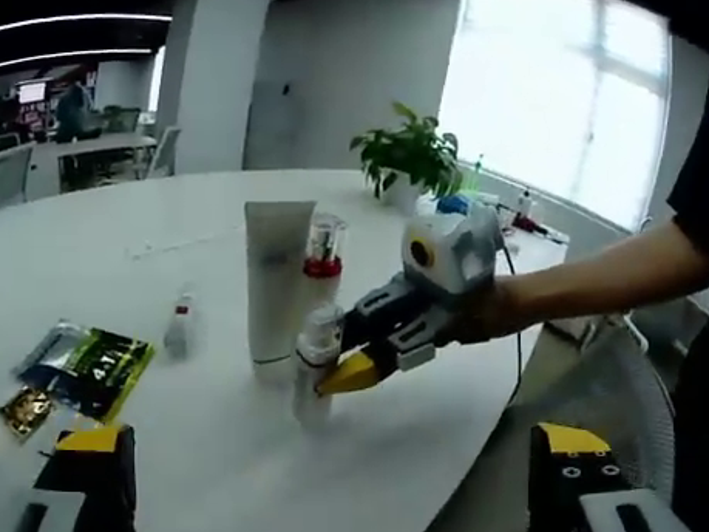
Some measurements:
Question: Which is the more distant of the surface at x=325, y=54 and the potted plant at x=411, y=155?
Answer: The surface at x=325, y=54.

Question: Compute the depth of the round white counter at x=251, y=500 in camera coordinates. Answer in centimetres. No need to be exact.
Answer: Approx. 20 centimetres.

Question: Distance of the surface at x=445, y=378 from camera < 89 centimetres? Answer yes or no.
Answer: Yes.

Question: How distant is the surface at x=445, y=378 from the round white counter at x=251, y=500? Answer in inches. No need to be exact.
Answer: Approx. 11 inches.

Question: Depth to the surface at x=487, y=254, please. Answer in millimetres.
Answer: Approx. 252 millimetres.

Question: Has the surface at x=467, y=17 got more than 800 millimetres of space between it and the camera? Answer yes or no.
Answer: Yes.

